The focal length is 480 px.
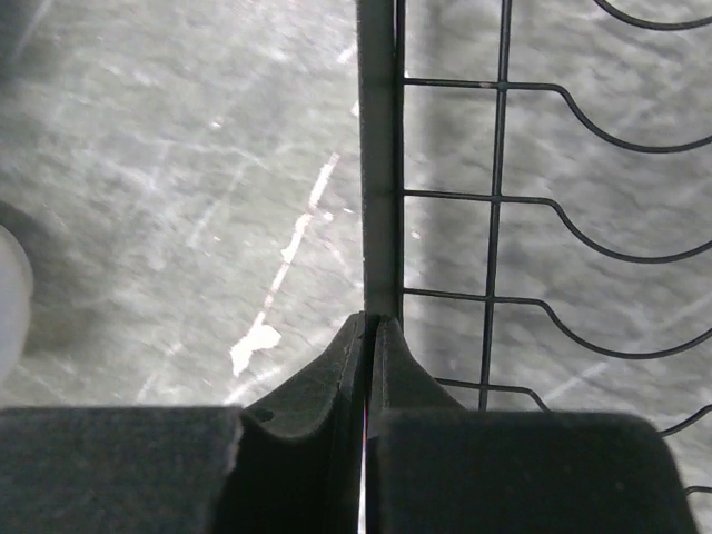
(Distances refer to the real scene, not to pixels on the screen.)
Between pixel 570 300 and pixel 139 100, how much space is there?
19.3cm

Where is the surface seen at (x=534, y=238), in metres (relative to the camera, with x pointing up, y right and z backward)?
(0.011, 0.069, -0.182)

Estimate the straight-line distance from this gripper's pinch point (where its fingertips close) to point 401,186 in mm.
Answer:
64

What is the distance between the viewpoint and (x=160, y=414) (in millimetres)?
35

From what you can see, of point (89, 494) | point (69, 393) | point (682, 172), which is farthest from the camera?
point (69, 393)

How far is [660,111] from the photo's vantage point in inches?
6.24

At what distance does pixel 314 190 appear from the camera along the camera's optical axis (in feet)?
0.650

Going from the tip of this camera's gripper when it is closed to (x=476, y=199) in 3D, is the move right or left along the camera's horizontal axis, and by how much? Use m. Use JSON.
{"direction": "right", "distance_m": 0.041}

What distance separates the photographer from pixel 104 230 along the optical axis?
22.8cm

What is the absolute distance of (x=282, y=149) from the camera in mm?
196

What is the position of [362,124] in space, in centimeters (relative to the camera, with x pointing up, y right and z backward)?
(5.1, 0.2, -17.3)

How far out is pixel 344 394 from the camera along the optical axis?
0.086 meters

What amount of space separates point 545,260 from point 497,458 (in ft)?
0.544

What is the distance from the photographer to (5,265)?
0.674ft

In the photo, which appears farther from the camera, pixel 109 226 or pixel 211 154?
pixel 109 226

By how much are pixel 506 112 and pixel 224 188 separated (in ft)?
0.387

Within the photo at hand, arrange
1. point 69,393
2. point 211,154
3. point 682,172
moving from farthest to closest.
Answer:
point 69,393, point 211,154, point 682,172

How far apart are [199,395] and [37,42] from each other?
169mm

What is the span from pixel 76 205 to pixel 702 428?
0.945 ft

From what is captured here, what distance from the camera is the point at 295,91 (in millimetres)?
188

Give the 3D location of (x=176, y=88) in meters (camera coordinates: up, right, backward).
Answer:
(0.072, -0.072, -0.200)

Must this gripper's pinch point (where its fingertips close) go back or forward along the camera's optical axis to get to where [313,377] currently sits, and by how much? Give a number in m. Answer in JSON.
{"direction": "back", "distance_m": 0.055}

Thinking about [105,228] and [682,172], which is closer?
[682,172]

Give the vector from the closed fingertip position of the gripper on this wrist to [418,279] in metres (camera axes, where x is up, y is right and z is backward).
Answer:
(0.013, 0.020, -0.049)

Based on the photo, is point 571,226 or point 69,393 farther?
point 69,393

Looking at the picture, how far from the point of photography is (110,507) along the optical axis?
0.102 ft
